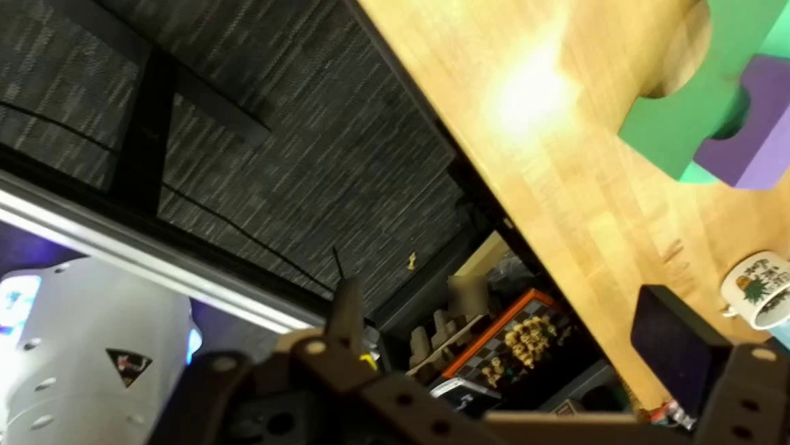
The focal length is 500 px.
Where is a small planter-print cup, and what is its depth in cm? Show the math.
Location: (765, 288)
Edge pixels: (746, 321), (787, 260)
Span in the image = √((787 − 746)² + (321 − 260)²) = 73 px
Physical span ≈ 8.5 cm
Depth = focal length × physical span ÷ span in the image = 500 × 8.5 ÷ 73 = 58.2 cm
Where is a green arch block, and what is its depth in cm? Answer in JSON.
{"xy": [728, 75], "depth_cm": 33.4}
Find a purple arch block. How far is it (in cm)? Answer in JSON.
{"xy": [779, 129], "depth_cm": 30.8}
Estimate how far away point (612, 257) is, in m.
0.520
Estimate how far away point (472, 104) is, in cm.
36.2
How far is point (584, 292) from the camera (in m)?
0.544
